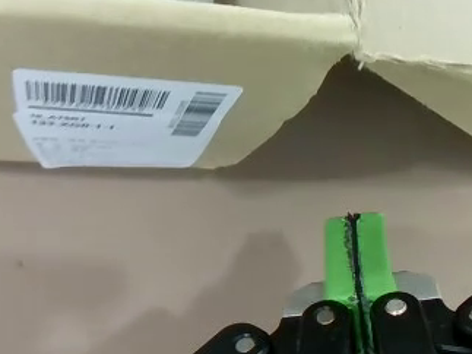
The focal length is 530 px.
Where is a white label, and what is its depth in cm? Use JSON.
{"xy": [76, 119], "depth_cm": 12.1}
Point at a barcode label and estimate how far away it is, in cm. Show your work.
Pixel: (51, 94)
Endpoints: (24, 93), (168, 101)
Span in the image = √((168 − 24)² + (101 − 93)²) = 144 px
Real span ≈ 3.2 cm
Depth = focal length × real span ÷ span in the image = 530 × 3.2 ÷ 144 = 11.8 cm
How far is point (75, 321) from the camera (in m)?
0.171
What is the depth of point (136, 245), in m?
0.187
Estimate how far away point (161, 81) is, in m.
0.105
